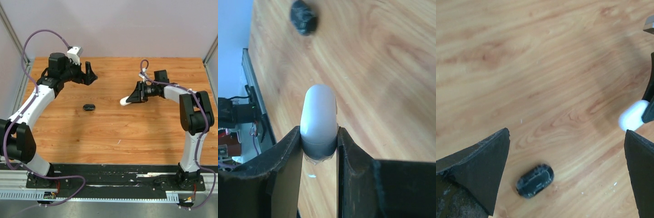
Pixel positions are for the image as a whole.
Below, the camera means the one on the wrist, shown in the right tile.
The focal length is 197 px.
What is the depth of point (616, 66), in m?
0.46
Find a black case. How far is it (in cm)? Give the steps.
Position in the image: (535, 180)
Endpoints: (518, 193), (551, 168)
Span in pixels = √((551 - 518)² + (193 - 168)²) = 41 px
Actual span ≈ 6.5 cm
Distance = focal length · actual span / span in pixels = 197 · 6.5 / 41 = 31.2 cm
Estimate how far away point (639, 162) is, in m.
0.12
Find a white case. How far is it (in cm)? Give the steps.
Position in the image: (632, 114)
Endpoints: (620, 128), (647, 106)
Span in pixels = √((647 - 620)² + (128 - 106)²) = 35 px
Actual span ≈ 5.9 cm
Distance = focal length · actual span / span in pixels = 197 · 5.9 / 35 = 33.2 cm
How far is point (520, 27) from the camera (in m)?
0.41
